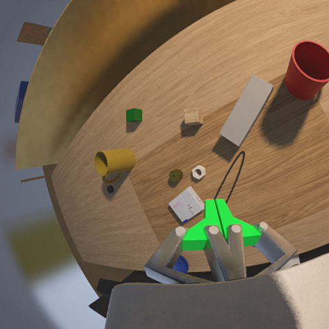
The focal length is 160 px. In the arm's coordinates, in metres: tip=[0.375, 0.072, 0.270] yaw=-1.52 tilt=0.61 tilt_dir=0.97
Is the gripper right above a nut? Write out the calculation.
Nut: at (196, 174)
Going straight down, the gripper lands at: (247, 161)
Offset right in the image ≈ -0.110 m
Offset up in the image ≈ -0.036 m
Image right, in the arm's axes = (cos(yaw), sin(yaw)) = (cos(-1.52), sin(-1.52)) = (0.051, -0.999)
Image up, in the arm's axes = (-sin(yaw), cos(yaw)) = (0.999, 0.051)
Move = offset right × image right + offset up × image up = -0.110 × (0.051, -0.999) + (-0.036) × (0.999, 0.051) = (-0.042, 0.108) m
New position = tip + move = (0.375, 0.072) + (-0.042, 0.108) = (0.333, 0.180) m
Distance to move = √((-0.042)² + 0.108²) = 0.116 m
Lined up (within 0.02 m)? 0.116 ≥ 0.02, so no
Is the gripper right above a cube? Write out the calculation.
Cube: at (193, 116)
Going straight down, the gripper lands at: (247, 161)
Offset right in the image ≈ -0.110 m
Offset up in the image ≈ 0.089 m
Image right, in the arm's axes = (cos(yaw), sin(yaw)) = (cos(-1.52), sin(-1.52)) = (0.051, -0.999)
Image up, in the arm's axes = (-sin(yaw), cos(yaw)) = (0.999, 0.051)
Move = offset right × image right + offset up × image up = -0.110 × (0.051, -0.999) + 0.089 × (0.999, 0.051) = (0.083, 0.114) m
New position = tip + move = (0.375, 0.072) + (0.083, 0.114) = (0.458, 0.186) m
Distance to move = √(0.083² + 0.114²) = 0.141 m
Lined up (within 0.02 m)? 0.141 ≥ 0.02, so no
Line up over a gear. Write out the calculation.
Gear: at (175, 174)
Going straight down, the gripper lands at: (247, 161)
Offset right in the image ≈ -0.154 m
Offset up in the image ≈ -0.040 m
Image right, in the arm's axes = (cos(yaw), sin(yaw)) = (cos(-1.52), sin(-1.52)) = (0.051, -0.999)
Image up, in the arm's axes = (-sin(yaw), cos(yaw)) = (0.999, 0.051)
Move = offset right × image right + offset up × image up = -0.154 × (0.051, -0.999) + (-0.040) × (0.999, 0.051) = (-0.048, 0.152) m
New position = tip + move = (0.375, 0.072) + (-0.048, 0.152) = (0.327, 0.224) m
Distance to move = √((-0.048)² + 0.152²) = 0.159 m
Lined up before the move (within 0.02 m)? 0.159 ≥ 0.02, so no
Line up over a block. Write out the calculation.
Block: at (247, 110)
Going straight down, the gripper lands at: (247, 161)
Offset right in the image ≈ -0.001 m
Offset up in the image ≈ 0.097 m
Image right, in the arm's axes = (cos(yaw), sin(yaw)) = (cos(-1.52), sin(-1.52)) = (0.051, -0.999)
Image up, in the arm's axes = (-sin(yaw), cos(yaw)) = (0.999, 0.051)
Move = offset right × image right + offset up × image up = -0.001 × (0.051, -0.999) + 0.097 × (0.999, 0.051) = (0.097, 0.006) m
New position = tip + move = (0.375, 0.072) + (0.097, 0.006) = (0.472, 0.078) m
Distance to move = √(0.097² + 0.006²) = 0.097 m
Lined up before the move (within 0.02 m)? 0.097 ≥ 0.02, so no
